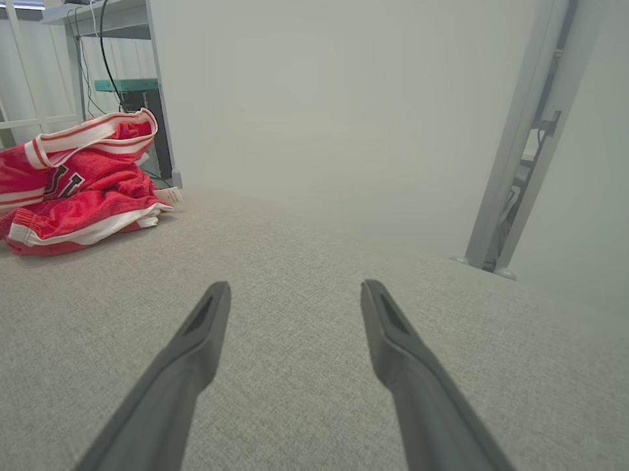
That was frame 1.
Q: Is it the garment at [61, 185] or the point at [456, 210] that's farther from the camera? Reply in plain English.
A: the point at [456, 210]
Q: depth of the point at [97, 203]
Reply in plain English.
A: 33.3 cm from the camera.
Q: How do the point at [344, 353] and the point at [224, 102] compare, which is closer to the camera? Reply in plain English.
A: The point at [344, 353] is closest.
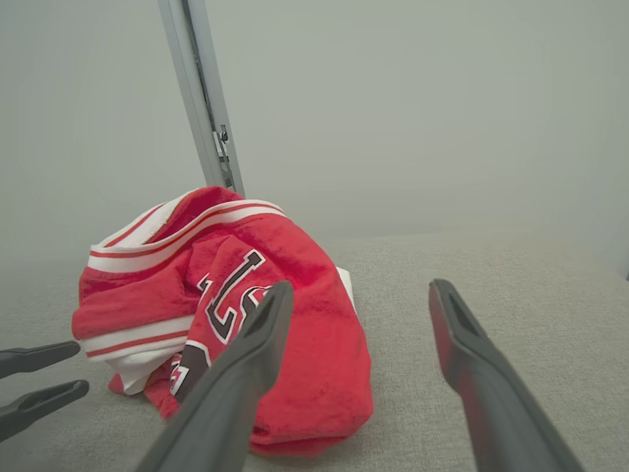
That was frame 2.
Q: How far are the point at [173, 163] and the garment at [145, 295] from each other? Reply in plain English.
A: 58.3 cm
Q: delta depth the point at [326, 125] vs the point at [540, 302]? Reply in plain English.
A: By about 39.5 cm.
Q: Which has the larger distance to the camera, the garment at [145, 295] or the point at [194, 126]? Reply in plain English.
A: Probably the point at [194, 126].
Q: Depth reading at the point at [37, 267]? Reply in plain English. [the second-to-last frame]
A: Somewhere near 28.6 cm.
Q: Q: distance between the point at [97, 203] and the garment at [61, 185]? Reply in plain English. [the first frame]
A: About 4.9 cm.
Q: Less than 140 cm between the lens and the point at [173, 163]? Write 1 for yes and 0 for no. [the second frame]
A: 1
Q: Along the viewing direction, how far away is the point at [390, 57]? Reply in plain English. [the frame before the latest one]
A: Approximately 58.7 cm.
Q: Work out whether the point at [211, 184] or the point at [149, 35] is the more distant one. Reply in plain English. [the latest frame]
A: It would be the point at [211, 184].
